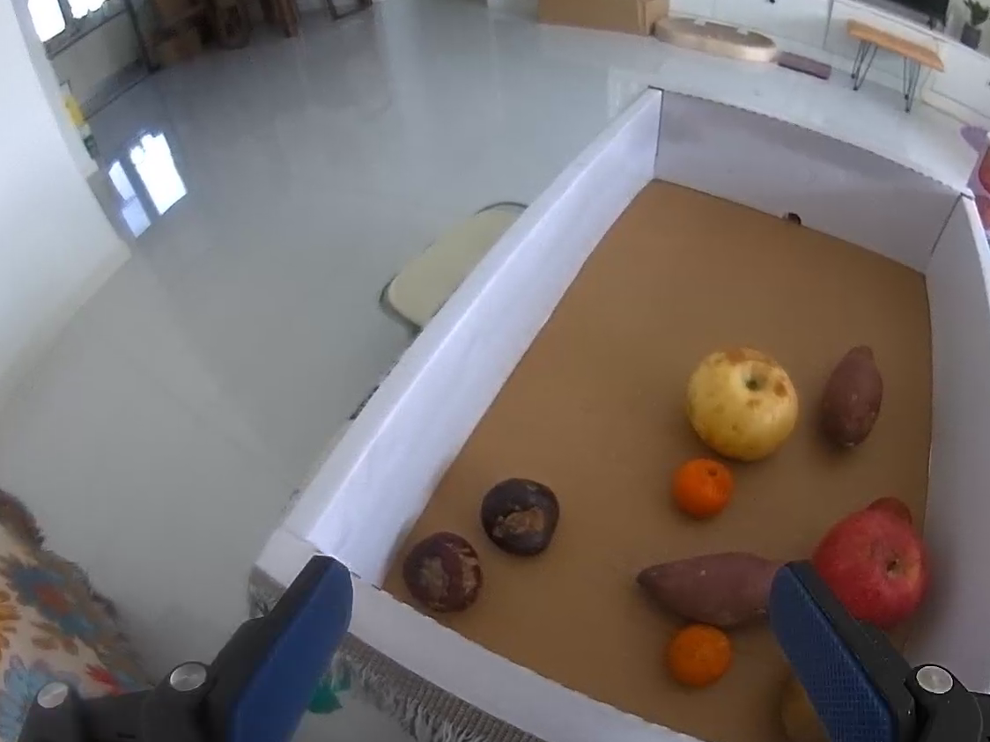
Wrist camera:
1. How wide must the gripper open to fit around the large yellow apple at x=742, y=399? [cm] Roughly is fine. Return JSON.
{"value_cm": 7}
2. Distance of the large yellow apple at x=742, y=399 from the lens? [cm] Roughly is fine. Return JSON.
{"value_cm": 29}
